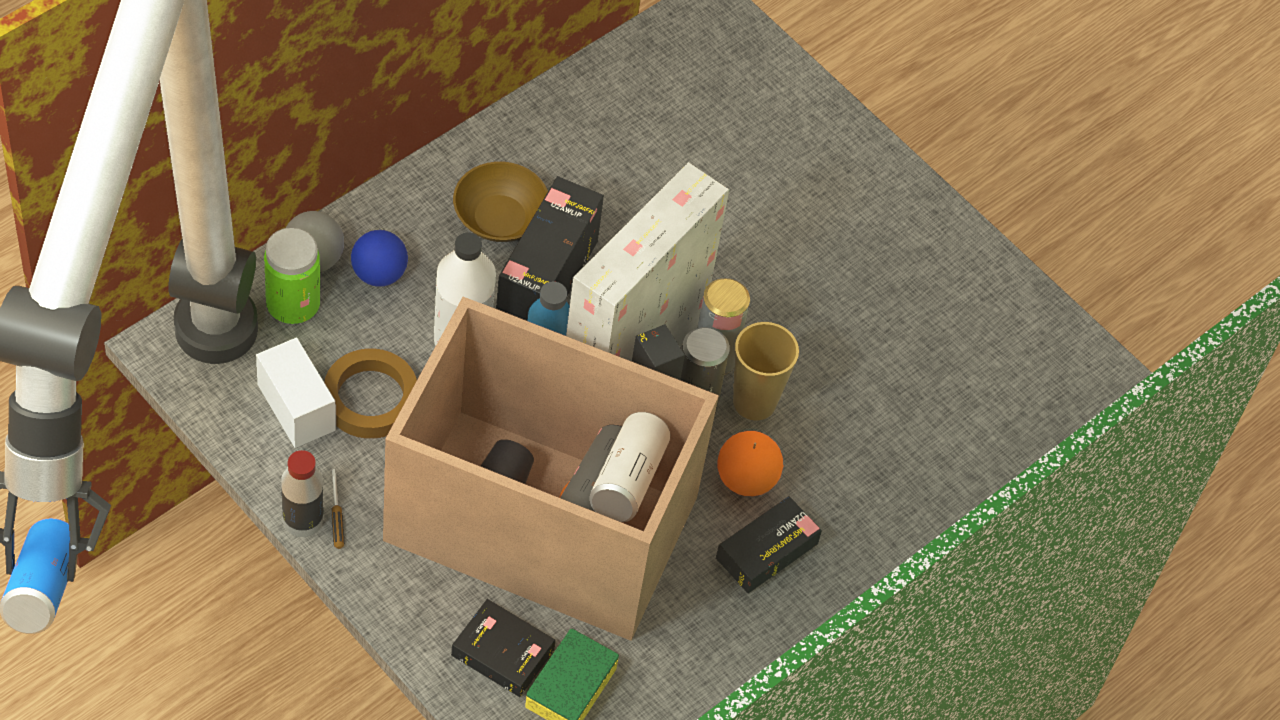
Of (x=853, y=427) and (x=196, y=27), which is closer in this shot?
(x=196, y=27)

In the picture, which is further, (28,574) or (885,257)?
(885,257)

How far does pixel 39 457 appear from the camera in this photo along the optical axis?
2633 mm

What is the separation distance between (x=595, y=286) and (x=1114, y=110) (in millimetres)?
1723

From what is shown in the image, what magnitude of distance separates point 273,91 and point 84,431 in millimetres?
565

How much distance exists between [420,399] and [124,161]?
1.658 ft

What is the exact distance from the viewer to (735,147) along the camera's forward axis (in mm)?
3460

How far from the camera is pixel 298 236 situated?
10.461ft

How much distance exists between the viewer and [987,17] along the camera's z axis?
4.571m

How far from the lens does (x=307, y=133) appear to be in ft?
11.419

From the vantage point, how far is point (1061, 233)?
4345 millimetres

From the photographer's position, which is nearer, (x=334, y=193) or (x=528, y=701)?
(x=528, y=701)

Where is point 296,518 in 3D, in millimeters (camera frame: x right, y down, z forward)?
(-378, 174, 3076)

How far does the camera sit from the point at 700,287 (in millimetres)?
3217

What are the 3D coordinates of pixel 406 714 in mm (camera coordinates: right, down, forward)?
(-318, 482, 3803)

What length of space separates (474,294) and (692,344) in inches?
9.90

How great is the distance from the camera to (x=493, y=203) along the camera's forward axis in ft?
11.076
